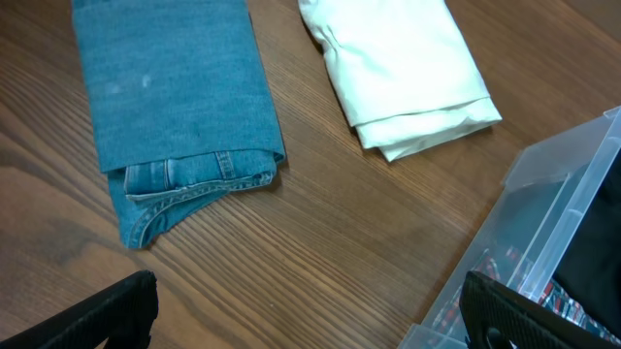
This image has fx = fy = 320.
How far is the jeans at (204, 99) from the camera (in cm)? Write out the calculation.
True size ≈ 17.2 cm
Edge pixels: (93, 127), (266, 84)
Apparent size = √((266 − 93)² + (127 − 84)²) = 178 px
Distance from the camera = focal length × true size / apparent size = 320 × 17.2 / 178 = 30.9 cm
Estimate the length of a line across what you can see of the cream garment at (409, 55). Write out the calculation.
True size ≈ 16.8 cm
Edge pixels: (335, 88), (460, 33)
Apparent size = √((460 − 335)² + (88 − 33)²) = 137 px
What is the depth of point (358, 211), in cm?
36.4
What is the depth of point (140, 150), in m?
0.29
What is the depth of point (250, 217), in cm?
34.4
